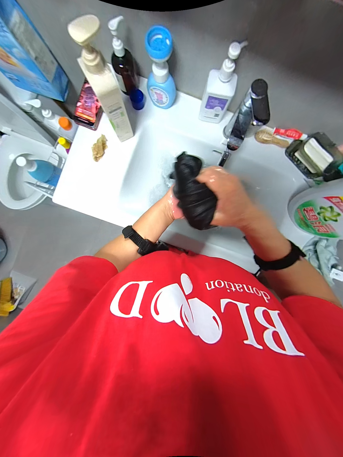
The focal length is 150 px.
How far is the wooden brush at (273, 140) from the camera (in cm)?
51.6
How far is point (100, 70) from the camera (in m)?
0.343
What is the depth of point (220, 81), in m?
0.387
